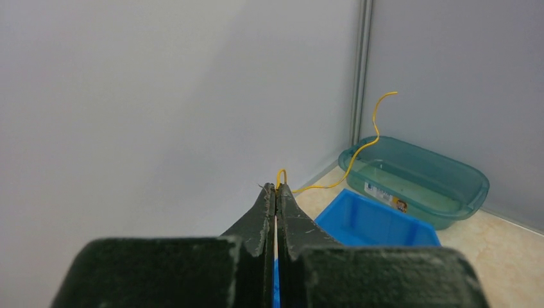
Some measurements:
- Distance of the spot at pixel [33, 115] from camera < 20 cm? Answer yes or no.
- no
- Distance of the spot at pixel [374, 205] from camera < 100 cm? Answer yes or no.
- yes
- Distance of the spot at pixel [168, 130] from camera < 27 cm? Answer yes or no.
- no
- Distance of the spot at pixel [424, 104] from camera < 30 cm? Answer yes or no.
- no
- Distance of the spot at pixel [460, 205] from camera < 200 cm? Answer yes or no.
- yes
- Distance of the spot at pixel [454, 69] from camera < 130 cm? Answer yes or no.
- yes
